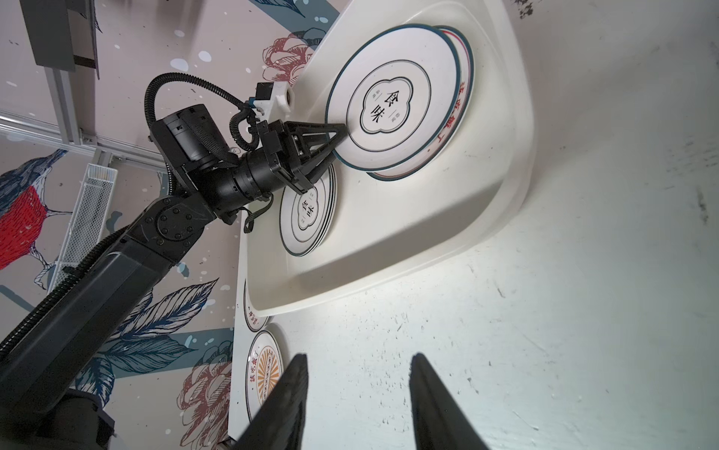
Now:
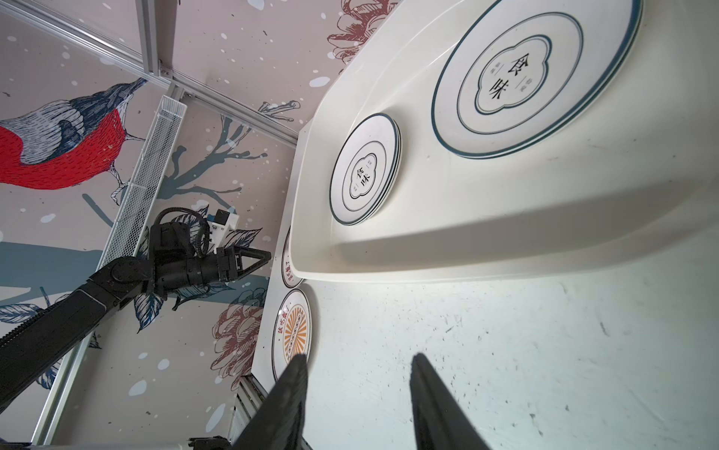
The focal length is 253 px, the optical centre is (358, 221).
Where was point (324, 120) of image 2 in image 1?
hidden
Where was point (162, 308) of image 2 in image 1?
[112, 393]
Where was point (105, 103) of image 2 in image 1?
[18, 182]
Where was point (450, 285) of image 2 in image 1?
[394, 288]
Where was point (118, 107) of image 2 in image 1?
[34, 183]
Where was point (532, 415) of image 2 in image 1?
[469, 379]
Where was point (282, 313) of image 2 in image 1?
[252, 359]
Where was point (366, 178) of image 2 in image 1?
[311, 209]
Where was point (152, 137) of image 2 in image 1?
[81, 208]
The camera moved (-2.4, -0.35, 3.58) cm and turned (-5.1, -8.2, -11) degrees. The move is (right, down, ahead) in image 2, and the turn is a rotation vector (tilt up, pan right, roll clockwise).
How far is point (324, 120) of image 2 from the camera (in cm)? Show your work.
In image 1: hidden, so can't triangulate
Depth by eye ≈ 49.5 cm
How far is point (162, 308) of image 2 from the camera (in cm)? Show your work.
In image 1: (112, 393)
Lens distortion: small, but non-square pixels can throw off triangulation
Depth by eye ≈ 64.8 cm
